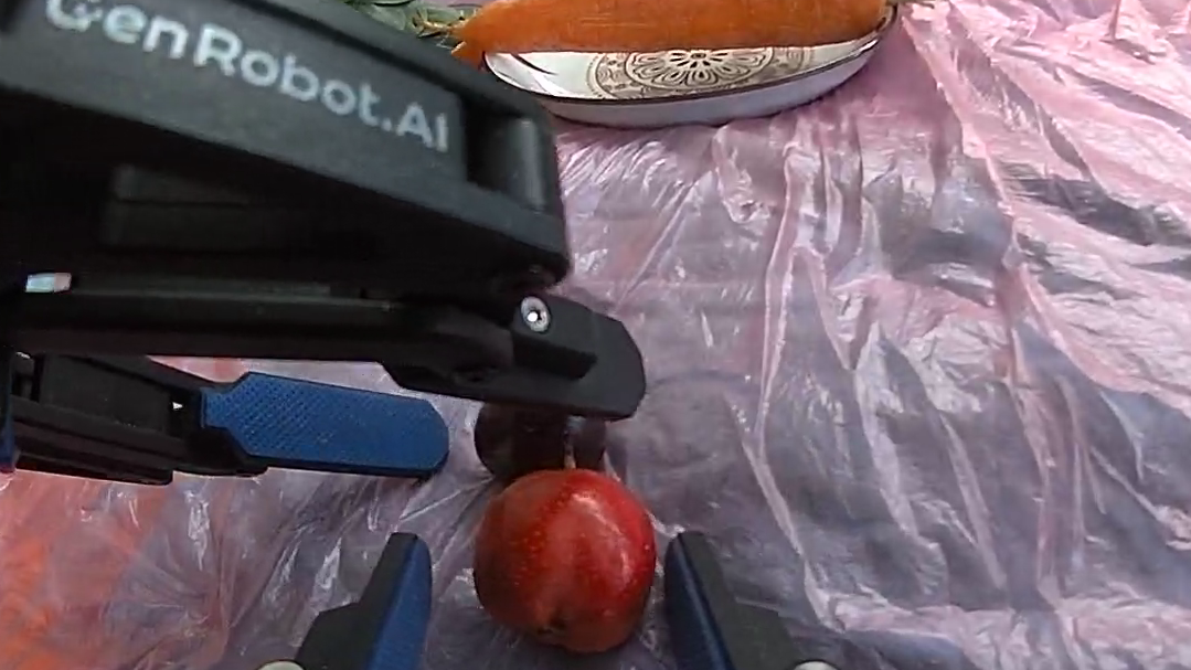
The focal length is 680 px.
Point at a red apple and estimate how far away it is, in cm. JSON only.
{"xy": [563, 546], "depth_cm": 10.7}
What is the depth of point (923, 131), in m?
0.178
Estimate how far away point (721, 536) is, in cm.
12.1
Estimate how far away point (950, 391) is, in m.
0.119
